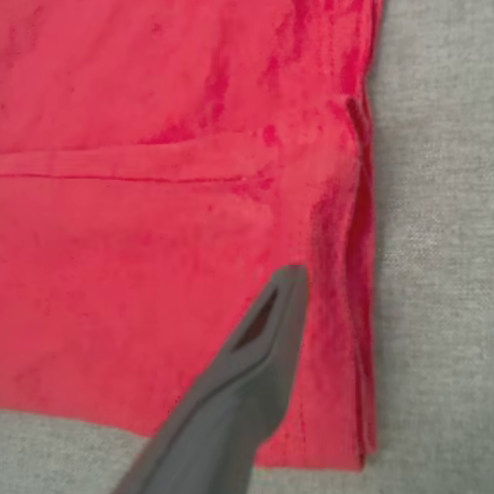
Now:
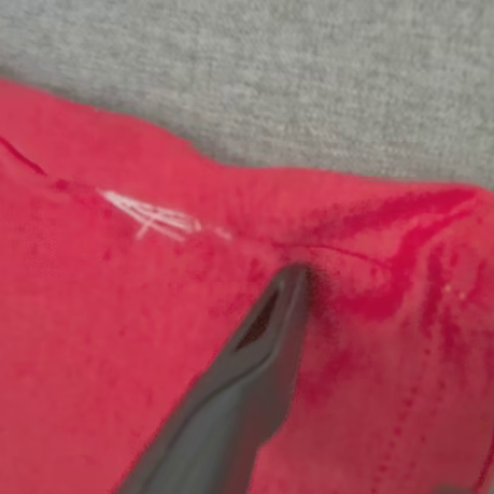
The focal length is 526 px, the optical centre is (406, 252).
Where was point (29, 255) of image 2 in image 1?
[149, 11]
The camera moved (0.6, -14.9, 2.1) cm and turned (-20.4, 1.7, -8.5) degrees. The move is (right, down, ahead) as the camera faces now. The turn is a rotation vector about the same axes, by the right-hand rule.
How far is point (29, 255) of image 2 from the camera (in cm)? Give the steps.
Same point in image 1: (149, 11)
Lens distortion: too large to triangulate
Depth by eye ≈ 11.0 cm
